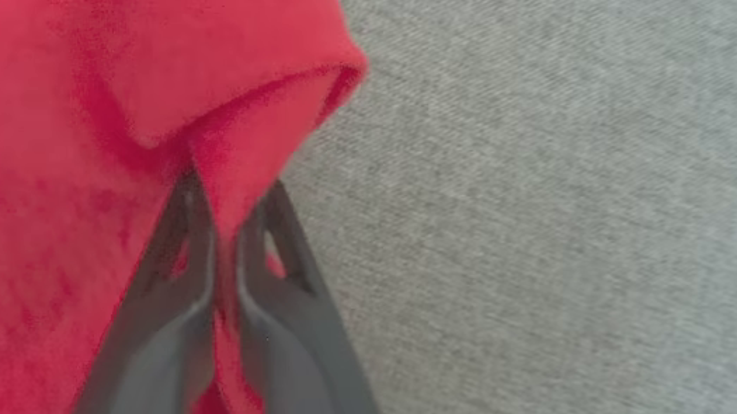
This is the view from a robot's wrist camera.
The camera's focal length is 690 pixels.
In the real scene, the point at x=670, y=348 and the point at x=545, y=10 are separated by 80 millimeters, point to point.
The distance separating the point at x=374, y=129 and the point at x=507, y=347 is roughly 55 millimeters.
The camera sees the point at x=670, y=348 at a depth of 167 millimeters.
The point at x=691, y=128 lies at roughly 170 millimeters from the camera.
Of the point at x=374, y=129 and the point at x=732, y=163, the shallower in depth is the point at x=374, y=129.
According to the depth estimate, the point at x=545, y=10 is 161 millimeters from the camera.
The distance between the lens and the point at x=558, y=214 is 160 millimeters.
